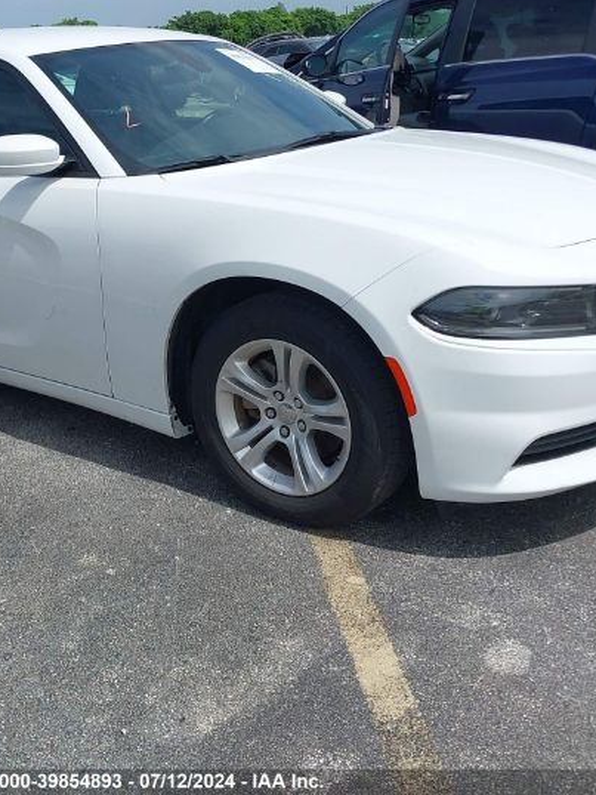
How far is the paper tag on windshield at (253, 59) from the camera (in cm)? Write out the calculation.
Edges: (220, 47), (275, 72)
Actual size ≈ 27.2 cm
Size in pixels = √((275 - 220)² + (72 - 47)²) = 60 px
Focal length ≈ 1030 px
Depth = focal length · actual size / size in pixels = 1030 · 27.2 / 60 = 466.9 cm
